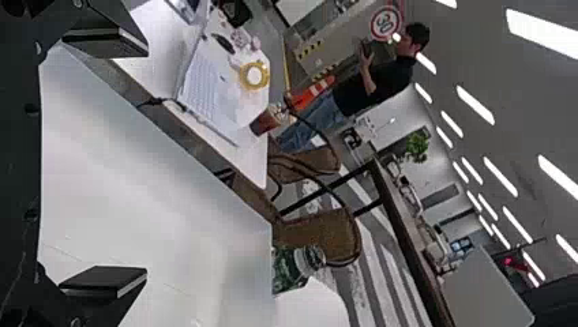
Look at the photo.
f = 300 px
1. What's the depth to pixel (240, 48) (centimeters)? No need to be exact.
around 142cm
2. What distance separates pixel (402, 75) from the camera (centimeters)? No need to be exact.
around 213cm
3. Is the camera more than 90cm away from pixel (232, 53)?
yes
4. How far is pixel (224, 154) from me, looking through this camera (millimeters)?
around 856mm
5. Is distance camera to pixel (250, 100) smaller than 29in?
no
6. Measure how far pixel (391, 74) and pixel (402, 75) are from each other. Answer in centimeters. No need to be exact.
around 8cm
